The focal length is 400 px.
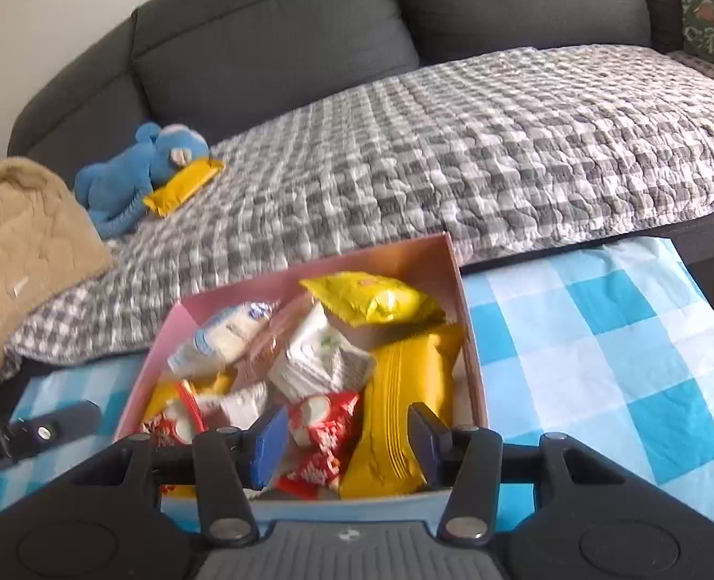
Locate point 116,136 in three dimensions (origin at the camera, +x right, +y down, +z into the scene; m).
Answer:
(-0.548, -0.365, 0.754)

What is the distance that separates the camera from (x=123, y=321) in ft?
1.289

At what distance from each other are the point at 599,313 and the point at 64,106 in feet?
3.851

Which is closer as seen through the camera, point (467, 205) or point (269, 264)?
point (467, 205)

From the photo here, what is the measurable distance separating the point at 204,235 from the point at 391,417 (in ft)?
1.007

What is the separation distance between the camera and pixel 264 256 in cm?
36.3

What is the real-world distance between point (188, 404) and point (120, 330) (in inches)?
9.80

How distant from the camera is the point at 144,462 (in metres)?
0.070

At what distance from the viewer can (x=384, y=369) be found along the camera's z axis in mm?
214

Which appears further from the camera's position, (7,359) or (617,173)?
(7,359)

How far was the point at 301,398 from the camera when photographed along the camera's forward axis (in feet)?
0.738

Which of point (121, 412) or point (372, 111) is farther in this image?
point (372, 111)

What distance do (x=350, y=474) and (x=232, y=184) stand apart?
0.441 metres

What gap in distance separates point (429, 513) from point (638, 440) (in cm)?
12.7

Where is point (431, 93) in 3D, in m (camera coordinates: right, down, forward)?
(0.107, -0.283, 0.519)

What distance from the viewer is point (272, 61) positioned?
26.89 inches

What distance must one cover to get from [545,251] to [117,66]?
981 millimetres

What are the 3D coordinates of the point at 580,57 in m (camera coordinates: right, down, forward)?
(0.399, -0.424, 0.546)

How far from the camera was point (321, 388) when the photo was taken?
22.4 centimetres

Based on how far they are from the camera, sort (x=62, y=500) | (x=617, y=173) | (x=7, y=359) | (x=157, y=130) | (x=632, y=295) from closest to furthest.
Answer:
(x=62, y=500) → (x=632, y=295) → (x=617, y=173) → (x=7, y=359) → (x=157, y=130)

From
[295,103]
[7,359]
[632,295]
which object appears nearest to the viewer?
[632,295]

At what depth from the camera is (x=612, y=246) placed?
29.2cm

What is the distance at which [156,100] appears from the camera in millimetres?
734
